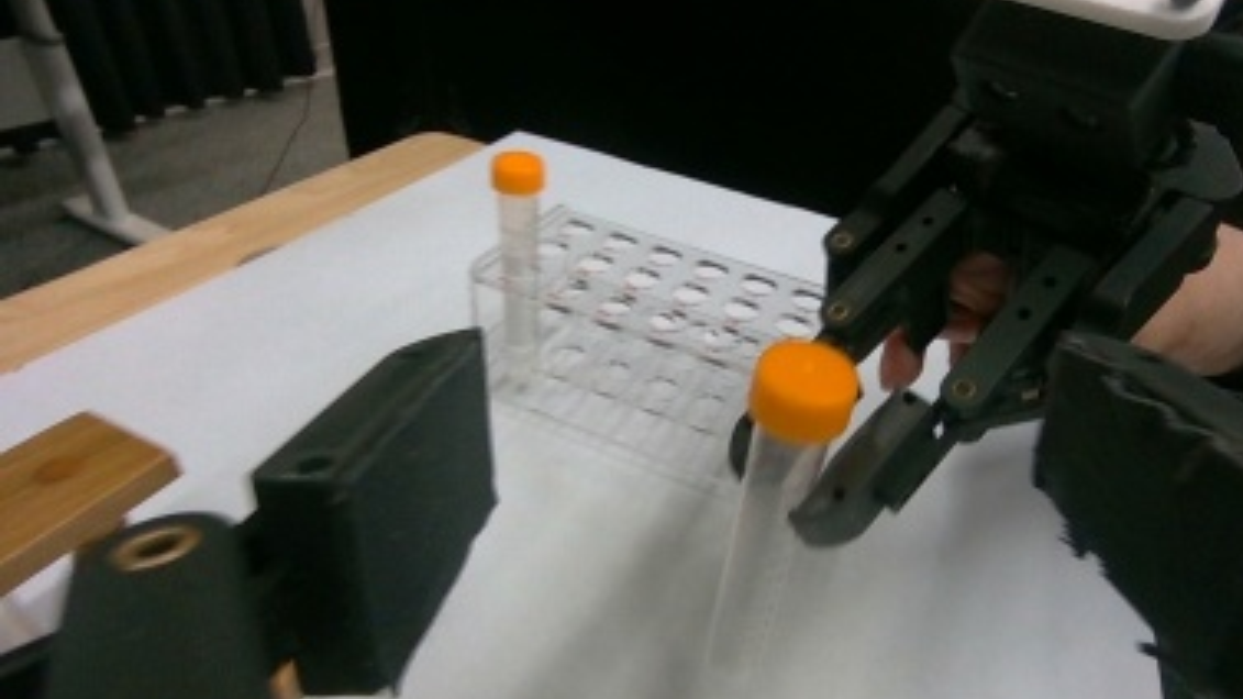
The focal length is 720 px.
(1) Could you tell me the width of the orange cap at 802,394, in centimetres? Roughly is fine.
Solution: 2 centimetres
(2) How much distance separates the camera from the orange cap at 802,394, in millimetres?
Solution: 140 millimetres
